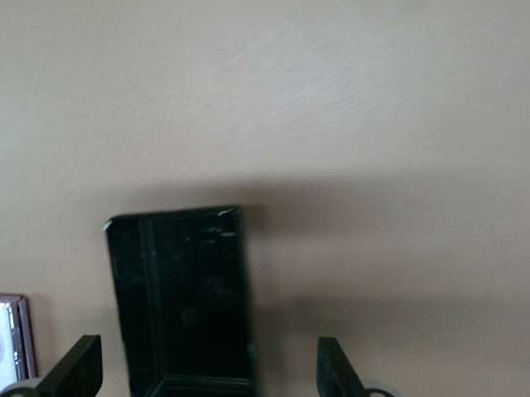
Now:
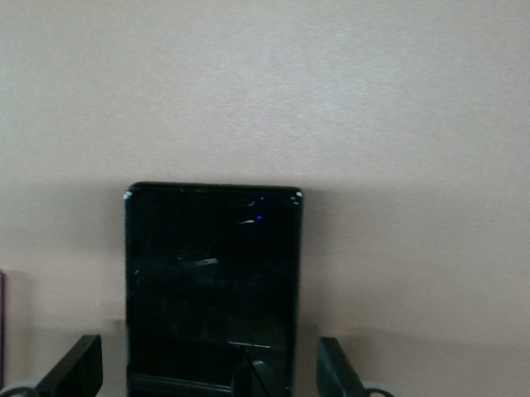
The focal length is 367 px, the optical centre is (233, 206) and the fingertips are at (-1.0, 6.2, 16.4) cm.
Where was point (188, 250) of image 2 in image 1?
[157, 264]
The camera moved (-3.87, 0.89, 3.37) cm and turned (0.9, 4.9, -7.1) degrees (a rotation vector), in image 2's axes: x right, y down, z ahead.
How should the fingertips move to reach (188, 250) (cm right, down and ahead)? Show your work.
In image 1: (157, 264)
Lens distortion: small
Without the rotation = (157, 264) rotated by (-0.9, -4.9, 7.1) degrees = (116, 259)
Parallax in x = 116 - 188 = -72 px
Pixels from centre = 116 - 233 = -117 px
Depth = (focal length * move right - pixels from centre * move ahead) / parallax = (367 * (-3.87) - (-117) * 3.37) / (-72) = (-1420.29 - (-394.29)) / (-72) = -1026 / (-72) = 14.2 cm
Right of the camera = (x - centre x) * depth / focal length = (188 - 233) * 14.2 / 367 = -1.7 cm
Down from the camera = (y - centre y) * depth / focal length = (250 - 206) * 14.2 / 367 = 1.7 cm
Offset = (right, down, depth) - fingertips = (-1.7, 1.7, 14.2) - (-1.0, 6.2, 16.4) = (-0.7, -4.5, -2.2) cm
Between the fingers? no
